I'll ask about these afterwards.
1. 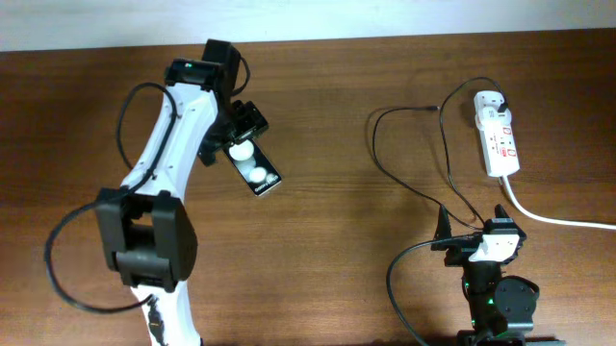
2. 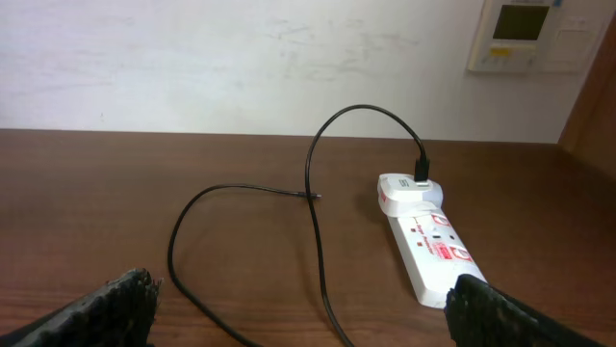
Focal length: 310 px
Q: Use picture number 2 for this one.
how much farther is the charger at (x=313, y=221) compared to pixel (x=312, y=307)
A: Approximately 10.7 centimeters
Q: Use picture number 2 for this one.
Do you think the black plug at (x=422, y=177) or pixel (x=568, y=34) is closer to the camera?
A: The black plug at (x=422, y=177)
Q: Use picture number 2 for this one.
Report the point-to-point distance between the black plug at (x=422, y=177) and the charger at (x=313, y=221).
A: Approximately 14.2 centimeters
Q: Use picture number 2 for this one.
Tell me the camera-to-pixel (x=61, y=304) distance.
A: Approximately 27.8 centimeters
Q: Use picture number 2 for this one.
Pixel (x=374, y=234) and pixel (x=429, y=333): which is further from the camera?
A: Pixel (x=374, y=234)
